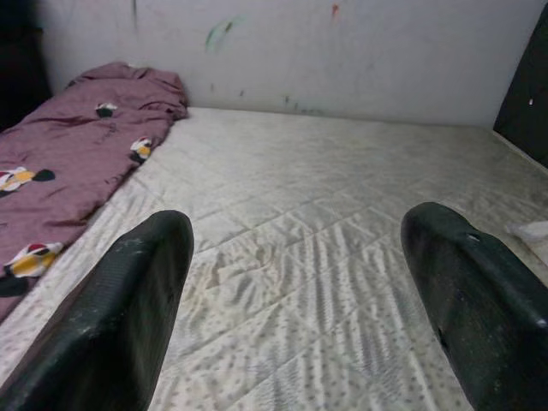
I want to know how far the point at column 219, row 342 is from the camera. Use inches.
20.2 inches
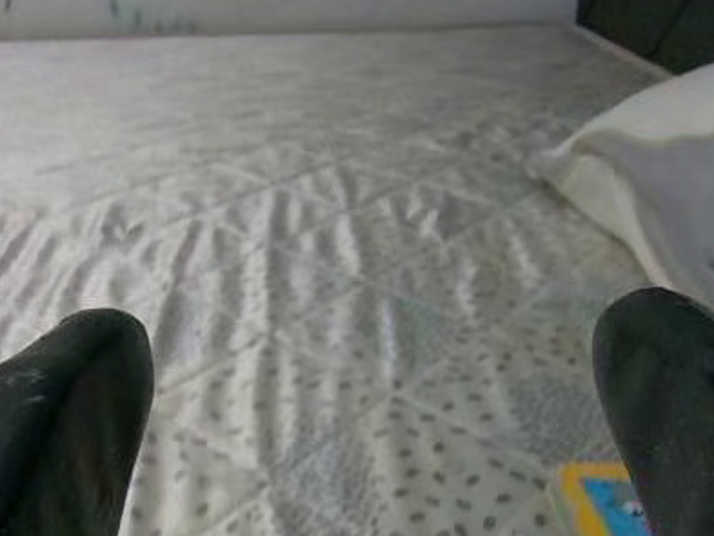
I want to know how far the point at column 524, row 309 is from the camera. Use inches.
20.4 inches
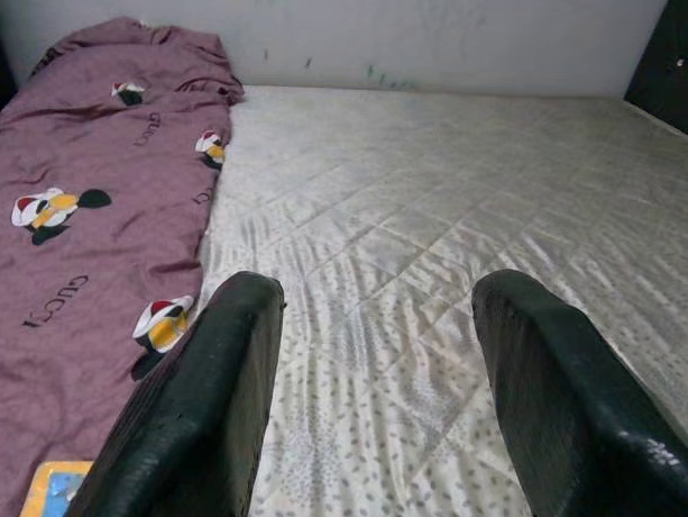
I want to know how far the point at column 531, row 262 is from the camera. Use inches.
28.8 inches
